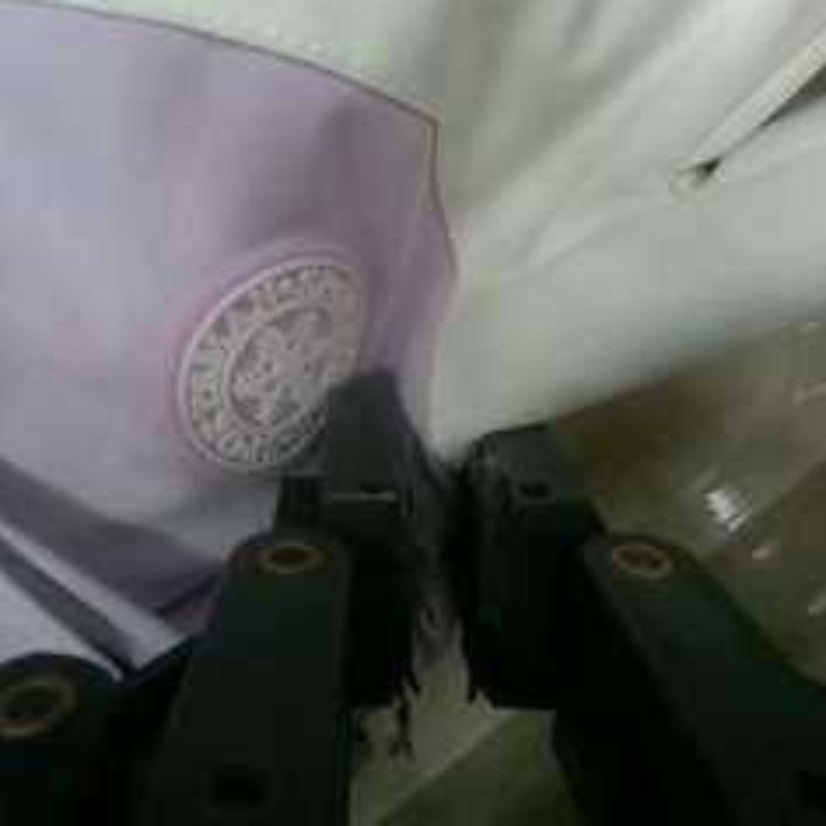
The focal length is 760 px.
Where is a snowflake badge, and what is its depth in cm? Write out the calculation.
Pixel: (278, 341)
Edge pixels: (211, 461), (324, 260)
Apparent size = √((324 - 211)² + (461 - 260)²) = 231 px
Real size ≈ 2.8 cm
Distance from the camera = focal length · real size / apparent size = 760 · 2.8 / 231 = 9.2 cm
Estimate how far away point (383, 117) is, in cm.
8.1
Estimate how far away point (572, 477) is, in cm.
8.2
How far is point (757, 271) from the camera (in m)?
0.090
